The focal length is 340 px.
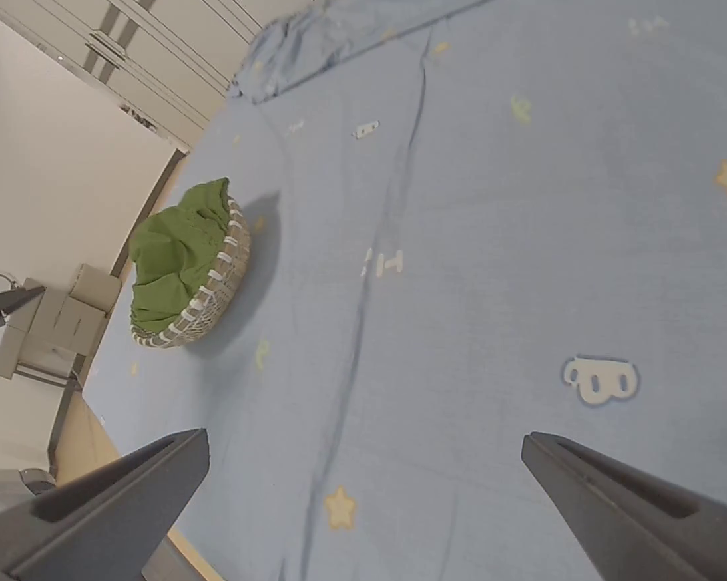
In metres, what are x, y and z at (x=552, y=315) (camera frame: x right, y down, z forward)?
(0.144, 0.020, 0.242)

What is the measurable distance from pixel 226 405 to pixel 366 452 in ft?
0.736

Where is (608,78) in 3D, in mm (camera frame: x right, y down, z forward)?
(262, -221, 278)

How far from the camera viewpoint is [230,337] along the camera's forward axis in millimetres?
473

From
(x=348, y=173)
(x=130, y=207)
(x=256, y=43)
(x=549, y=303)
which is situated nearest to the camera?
(x=549, y=303)

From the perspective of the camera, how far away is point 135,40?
1.260m

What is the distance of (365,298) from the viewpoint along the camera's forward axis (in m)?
0.357

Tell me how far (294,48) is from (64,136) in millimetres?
2895

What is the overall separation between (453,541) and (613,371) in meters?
0.164

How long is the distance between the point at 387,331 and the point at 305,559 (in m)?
0.230

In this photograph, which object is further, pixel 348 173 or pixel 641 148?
pixel 348 173

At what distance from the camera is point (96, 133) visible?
2.445m

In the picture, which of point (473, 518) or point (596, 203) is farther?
point (596, 203)

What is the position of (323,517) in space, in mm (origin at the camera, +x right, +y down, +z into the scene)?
(-35, 206, 279)

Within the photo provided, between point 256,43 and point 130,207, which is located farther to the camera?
point 130,207

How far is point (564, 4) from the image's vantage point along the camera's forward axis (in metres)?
0.352

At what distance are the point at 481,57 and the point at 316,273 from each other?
37.8cm

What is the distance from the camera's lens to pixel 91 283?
8.526 ft

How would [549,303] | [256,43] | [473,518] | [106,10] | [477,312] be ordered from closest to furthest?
[473,518]
[549,303]
[477,312]
[256,43]
[106,10]

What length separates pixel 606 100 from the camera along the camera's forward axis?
27.3cm

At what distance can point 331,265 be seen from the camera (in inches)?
16.08

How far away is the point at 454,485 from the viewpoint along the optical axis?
0.233m

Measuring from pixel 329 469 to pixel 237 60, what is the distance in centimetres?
172.4
